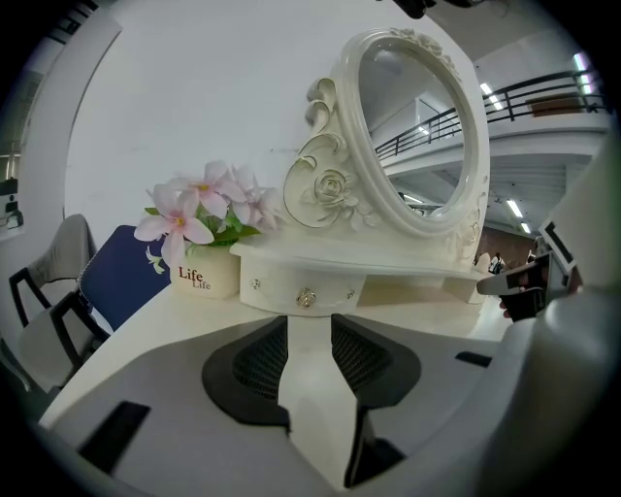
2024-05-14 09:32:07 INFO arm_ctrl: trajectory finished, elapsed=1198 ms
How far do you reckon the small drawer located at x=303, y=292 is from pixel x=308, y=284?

1.2 centimeters

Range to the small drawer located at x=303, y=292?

17.7 centimeters

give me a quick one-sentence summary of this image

A wide-angle gripper view of a white dressing table with an ornate mirror and a pot of artificial-looking flowers, with chairs off to the left.

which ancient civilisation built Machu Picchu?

The Inca

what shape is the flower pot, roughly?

Round, like a short cylinder

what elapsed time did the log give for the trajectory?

1198 ms

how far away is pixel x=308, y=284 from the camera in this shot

17.5 centimeters

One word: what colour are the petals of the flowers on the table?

Pink

